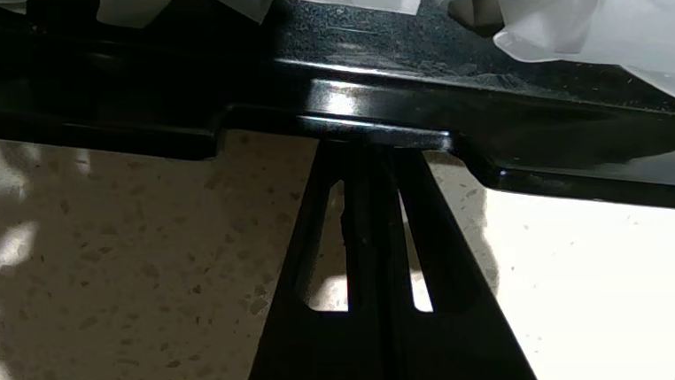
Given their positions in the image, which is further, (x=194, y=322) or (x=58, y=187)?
(x=194, y=322)

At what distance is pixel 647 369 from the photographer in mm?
192

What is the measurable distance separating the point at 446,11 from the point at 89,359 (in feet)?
0.450

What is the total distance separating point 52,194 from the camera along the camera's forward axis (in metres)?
0.144

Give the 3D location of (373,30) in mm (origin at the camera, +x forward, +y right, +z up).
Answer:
(131, 8, 37)

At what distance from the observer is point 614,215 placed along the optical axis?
0.543 ft

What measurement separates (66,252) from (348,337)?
10.0 cm

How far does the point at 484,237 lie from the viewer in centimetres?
16.4

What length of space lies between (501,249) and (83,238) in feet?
0.378

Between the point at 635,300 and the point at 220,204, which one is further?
the point at 635,300

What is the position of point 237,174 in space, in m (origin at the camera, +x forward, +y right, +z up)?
(0.147, -0.026, 0.004)

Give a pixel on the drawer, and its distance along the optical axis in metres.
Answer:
[341,63], 0.136 metres

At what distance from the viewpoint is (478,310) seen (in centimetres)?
8.7

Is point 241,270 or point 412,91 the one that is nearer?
point 412,91

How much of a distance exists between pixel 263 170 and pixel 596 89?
8.5 centimetres

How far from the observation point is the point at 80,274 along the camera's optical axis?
0.154 meters

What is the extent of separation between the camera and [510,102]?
5.31 inches

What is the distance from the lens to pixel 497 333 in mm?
83
